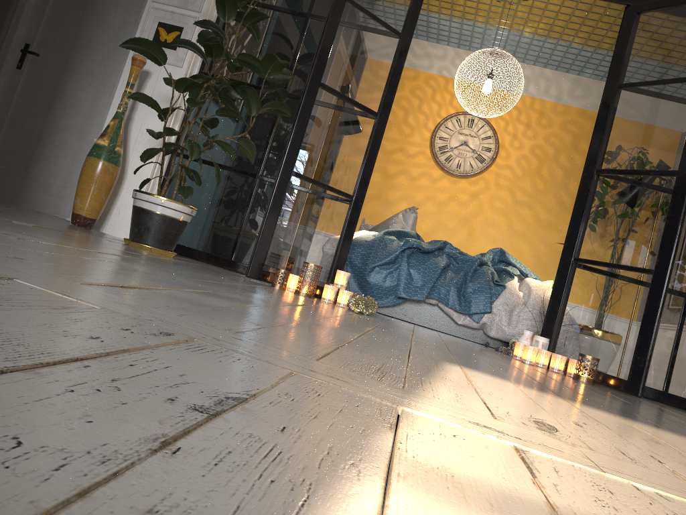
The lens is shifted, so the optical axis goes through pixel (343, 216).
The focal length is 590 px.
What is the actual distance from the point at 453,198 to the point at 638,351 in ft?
11.2

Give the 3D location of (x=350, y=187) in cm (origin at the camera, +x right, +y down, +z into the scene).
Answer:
(5, -18, 371)

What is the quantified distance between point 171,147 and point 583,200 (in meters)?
2.42

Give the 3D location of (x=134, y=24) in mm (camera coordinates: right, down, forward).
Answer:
(-1547, -1425, 4393)

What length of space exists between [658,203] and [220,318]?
9.28ft

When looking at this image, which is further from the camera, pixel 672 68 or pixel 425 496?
pixel 672 68

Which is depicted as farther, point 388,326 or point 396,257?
point 396,257

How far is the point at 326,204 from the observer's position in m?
3.61

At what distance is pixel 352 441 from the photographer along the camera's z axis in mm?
576

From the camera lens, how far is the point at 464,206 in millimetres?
6340

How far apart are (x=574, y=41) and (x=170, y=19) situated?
3823mm

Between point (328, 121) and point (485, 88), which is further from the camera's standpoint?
point (485, 88)

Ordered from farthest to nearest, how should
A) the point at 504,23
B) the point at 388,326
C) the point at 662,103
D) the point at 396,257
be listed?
the point at 504,23
the point at 396,257
the point at 662,103
the point at 388,326

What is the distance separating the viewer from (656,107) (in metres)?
3.40

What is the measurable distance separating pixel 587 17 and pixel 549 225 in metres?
2.09

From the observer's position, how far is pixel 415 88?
6591 mm

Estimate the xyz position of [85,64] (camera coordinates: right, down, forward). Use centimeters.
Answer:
(-192, -114, 441)

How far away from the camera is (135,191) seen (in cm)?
316

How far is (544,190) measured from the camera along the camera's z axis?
6.26 m

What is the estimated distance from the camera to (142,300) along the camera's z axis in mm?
1159

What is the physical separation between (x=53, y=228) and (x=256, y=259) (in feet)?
3.60

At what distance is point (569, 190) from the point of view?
6228mm

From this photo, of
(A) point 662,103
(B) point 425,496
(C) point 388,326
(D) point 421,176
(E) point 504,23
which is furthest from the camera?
(D) point 421,176
